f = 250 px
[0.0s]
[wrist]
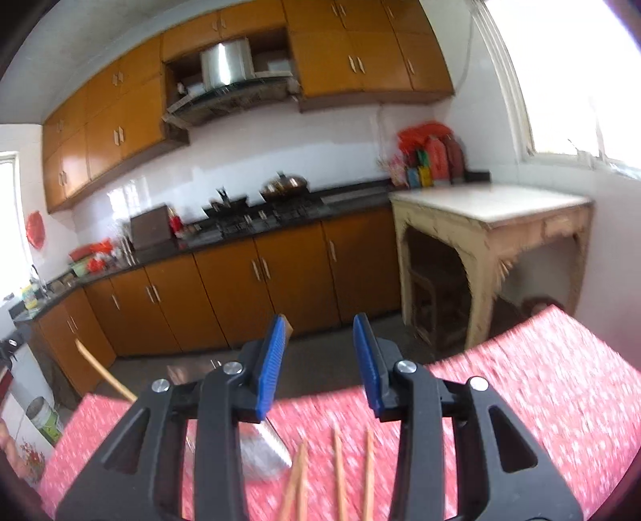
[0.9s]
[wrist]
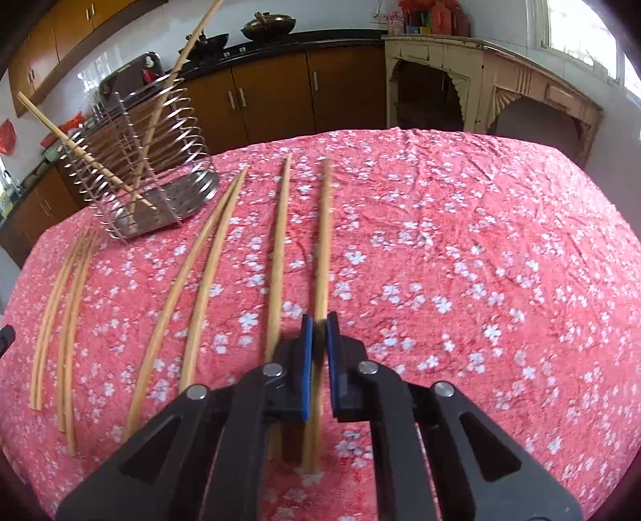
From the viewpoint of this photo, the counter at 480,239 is 6.1 inches away.
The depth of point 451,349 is 4.3 inches.
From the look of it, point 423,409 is 2.5 inches from the camera.
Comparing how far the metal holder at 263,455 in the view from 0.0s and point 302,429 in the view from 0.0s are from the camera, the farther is point 302,429 in the view from 0.0s.
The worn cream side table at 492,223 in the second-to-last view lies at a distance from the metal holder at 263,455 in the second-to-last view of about 26.3 inches.
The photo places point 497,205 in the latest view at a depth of 7.1 inches.
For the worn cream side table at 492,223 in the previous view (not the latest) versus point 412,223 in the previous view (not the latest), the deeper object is point 412,223 in the previous view (not the latest).
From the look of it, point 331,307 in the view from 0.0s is 56.5 inches from the camera.
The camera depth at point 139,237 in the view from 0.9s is 7.8 inches.
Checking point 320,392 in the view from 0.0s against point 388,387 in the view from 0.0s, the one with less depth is point 388,387 in the view from 0.0s.
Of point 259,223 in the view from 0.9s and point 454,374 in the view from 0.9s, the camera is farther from point 259,223 in the view from 0.9s.
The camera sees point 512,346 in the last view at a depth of 4.0 inches.
